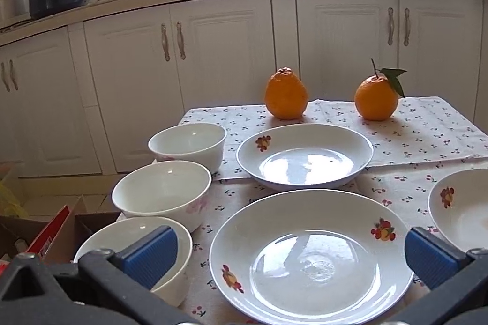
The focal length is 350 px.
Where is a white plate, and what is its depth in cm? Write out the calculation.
Pixel: (294, 156)
Endpoints: (237, 160), (373, 152)
Size in the image = sqrt((373 - 237)^2 + (160 - 152)^2) = 136 px
Actual size: about 17.7 cm
Distance = focal length * actual size / size in the image = 350 * 17.7 / 136 = 45.6 cm
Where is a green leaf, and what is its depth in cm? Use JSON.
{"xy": [390, 74], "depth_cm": 58.4}
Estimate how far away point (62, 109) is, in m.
1.273
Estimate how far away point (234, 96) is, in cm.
130.2
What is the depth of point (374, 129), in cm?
59.4
